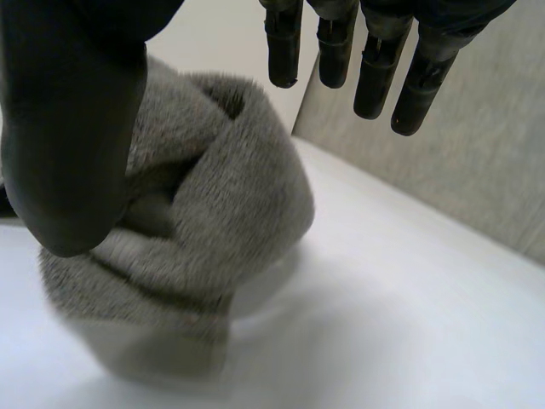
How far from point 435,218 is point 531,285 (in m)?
0.175

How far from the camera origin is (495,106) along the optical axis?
0.561 metres

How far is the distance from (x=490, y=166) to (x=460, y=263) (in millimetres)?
243

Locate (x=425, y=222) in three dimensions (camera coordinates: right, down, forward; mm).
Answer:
(251, 34, 538)

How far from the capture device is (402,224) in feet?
1.612

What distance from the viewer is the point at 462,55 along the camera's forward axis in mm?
594

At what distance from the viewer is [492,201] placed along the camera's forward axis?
1.869 ft

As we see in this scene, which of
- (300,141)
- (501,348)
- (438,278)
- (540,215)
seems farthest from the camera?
(300,141)

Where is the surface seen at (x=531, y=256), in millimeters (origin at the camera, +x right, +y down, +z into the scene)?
(419, 88, 531)

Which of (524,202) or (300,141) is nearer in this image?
(524,202)

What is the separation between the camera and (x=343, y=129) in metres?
0.791

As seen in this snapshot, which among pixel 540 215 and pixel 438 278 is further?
pixel 540 215

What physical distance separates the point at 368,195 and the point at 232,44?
16.01 inches

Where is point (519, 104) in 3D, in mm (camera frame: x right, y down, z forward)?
(403, -157, 536)

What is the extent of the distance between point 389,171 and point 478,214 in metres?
0.187

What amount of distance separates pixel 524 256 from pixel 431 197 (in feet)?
0.582

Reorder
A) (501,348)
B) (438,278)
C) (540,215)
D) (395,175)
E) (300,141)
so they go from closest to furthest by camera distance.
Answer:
(501,348) < (438,278) < (540,215) < (395,175) < (300,141)

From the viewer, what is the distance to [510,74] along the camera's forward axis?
0.543 meters

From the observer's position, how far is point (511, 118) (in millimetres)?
545

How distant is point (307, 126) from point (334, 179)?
303mm

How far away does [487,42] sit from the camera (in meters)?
0.566

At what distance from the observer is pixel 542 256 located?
522 mm

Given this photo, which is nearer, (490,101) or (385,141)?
(490,101)
